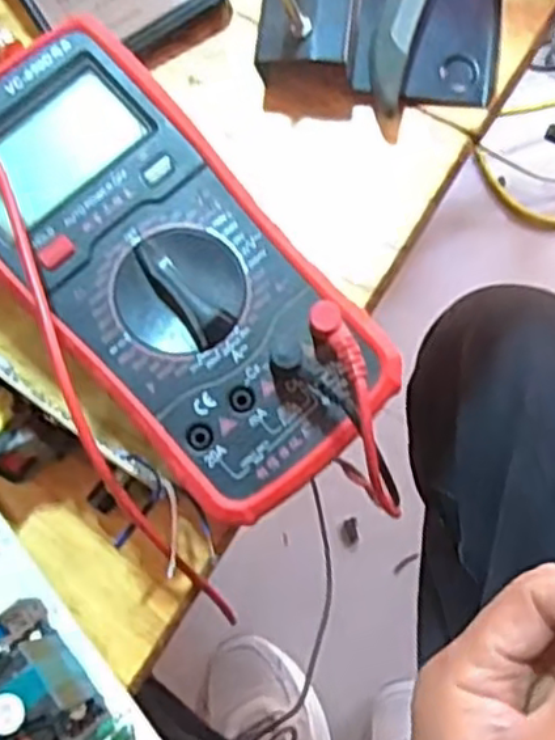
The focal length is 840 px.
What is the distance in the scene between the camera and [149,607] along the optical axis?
316mm

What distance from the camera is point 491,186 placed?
903 mm

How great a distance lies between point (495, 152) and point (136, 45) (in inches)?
23.91

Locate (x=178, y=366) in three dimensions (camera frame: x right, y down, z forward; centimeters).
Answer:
(-3.3, -0.2, 29.2)

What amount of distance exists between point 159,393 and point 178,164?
8.2 cm

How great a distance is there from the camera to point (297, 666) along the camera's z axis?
79.5 cm

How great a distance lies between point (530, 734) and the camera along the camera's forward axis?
24.8cm

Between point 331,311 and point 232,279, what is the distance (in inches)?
1.69

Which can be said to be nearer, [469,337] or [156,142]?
[156,142]

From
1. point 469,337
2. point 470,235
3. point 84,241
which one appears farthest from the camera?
point 470,235

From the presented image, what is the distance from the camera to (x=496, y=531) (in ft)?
1.525

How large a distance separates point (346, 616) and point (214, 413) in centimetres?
58.5

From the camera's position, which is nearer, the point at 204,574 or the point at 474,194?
the point at 204,574

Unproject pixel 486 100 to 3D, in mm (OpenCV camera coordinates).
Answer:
(88, -113, 342)

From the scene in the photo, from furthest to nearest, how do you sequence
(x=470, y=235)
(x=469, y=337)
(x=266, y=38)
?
(x=470, y=235) > (x=469, y=337) > (x=266, y=38)

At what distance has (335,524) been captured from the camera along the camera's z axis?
0.845 metres

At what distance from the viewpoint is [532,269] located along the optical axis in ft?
2.897

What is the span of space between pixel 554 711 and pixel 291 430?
4.71 inches

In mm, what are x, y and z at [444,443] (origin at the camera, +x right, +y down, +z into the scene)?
(102, 44, 502)

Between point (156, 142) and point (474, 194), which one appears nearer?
point (156, 142)

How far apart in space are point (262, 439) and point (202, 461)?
0.022 m

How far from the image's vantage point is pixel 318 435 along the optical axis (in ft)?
0.943

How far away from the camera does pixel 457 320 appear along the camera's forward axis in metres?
0.519
